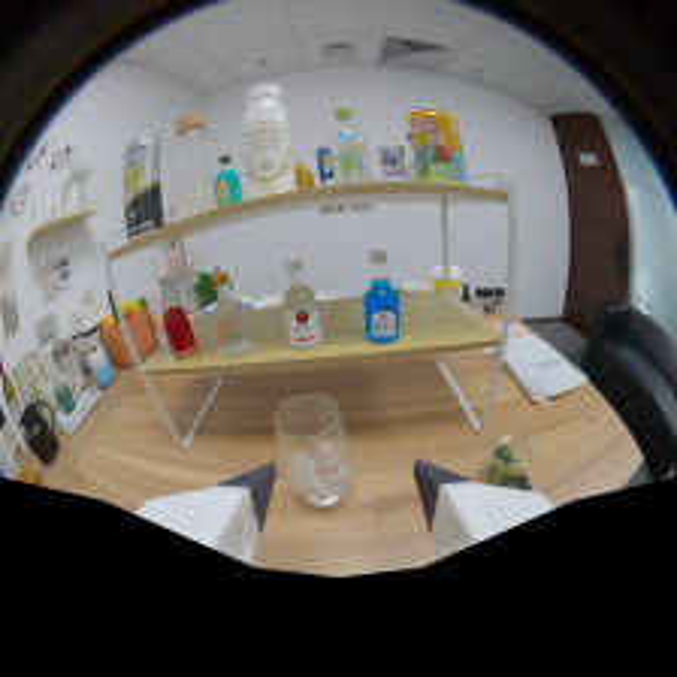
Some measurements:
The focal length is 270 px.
In the real scene, the worktop at (x=197, y=454) and the spot at (x=267, y=158) are separated by 0.420 meters, point to point.
In this image, the depth of the spot at (x=267, y=158) is roughly 0.203 meters.
The distance from the spot at (x=500, y=264) to the spot at (x=527, y=200) is 0.749 meters.
The distance between the lens and the worktop at (x=197, y=454) is 0.352 meters.
Along the camera's viewing axis, the spot at (x=282, y=530) is 0.243 meters out.
Going straight from the spot at (x=282, y=530) to the spot at (x=306, y=527) covers 0.029 meters.
